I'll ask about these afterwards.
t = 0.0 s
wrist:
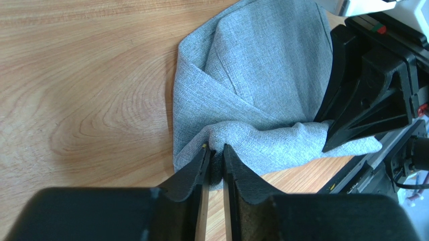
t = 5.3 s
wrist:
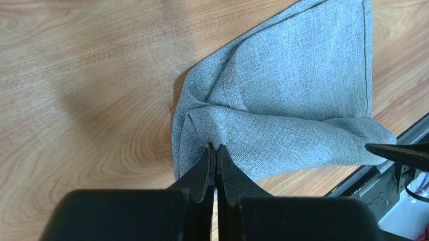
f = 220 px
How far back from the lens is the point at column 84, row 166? 12.9 cm
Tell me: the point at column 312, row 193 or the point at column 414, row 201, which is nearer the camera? the point at column 312, row 193
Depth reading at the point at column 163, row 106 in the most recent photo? 14.3 cm
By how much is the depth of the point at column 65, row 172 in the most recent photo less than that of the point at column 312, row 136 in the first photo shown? 6.9 cm
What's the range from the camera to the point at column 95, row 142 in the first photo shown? 13.4 cm
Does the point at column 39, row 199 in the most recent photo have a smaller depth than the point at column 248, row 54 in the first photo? yes
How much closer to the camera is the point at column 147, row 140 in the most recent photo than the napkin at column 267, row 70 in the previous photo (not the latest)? 6.6 cm
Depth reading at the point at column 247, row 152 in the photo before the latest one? 16.1 cm
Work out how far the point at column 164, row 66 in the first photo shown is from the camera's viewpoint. 15.7 cm
